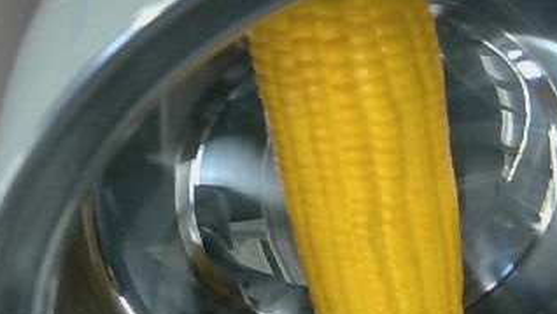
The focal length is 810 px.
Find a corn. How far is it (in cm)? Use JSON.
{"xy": [347, 69], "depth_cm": 19.8}
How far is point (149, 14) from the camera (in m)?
0.150
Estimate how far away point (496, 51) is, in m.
0.261
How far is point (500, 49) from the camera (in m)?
0.260
